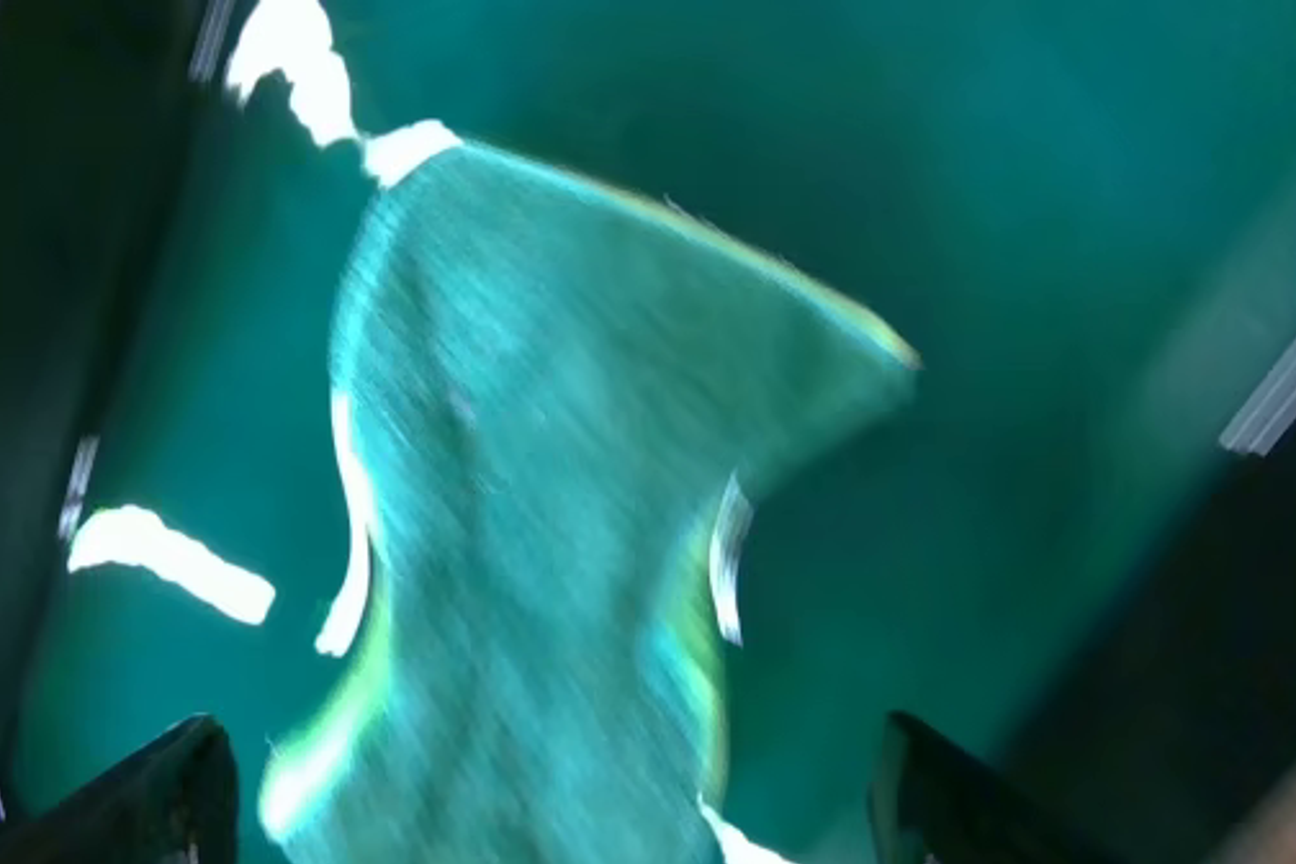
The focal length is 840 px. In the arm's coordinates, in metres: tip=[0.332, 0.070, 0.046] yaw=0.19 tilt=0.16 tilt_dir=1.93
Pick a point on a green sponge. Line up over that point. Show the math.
Green sponge: pixel (595, 363)
Where the gripper would land: (551, 655)
Offset right in the image: about 0.005 m
Offset up in the image: about 0.042 m
Image right, in the arm's axes = (cos(yaw), sin(yaw)) = (cos(0.19), sin(0.19)) = (0.982, 0.189)
Image up, in the arm's axes = (-sin(yaw), cos(yaw)) = (-0.189, 0.982)
Move = offset right * image right + offset up * image up = 0.005 * (0.982, 0.189) + 0.042 * (-0.189, 0.982) = (-0.003, 0.042) m
Target = tip + move = (0.332, 0.070) + (-0.003, 0.042) = (0.329, 0.112) m
Length of the move = sqrt((-0.003)^2 + 0.042^2) = 0.042 m
Lined up before the move (within 0.02 m)? 0.042 >= 0.02, so no
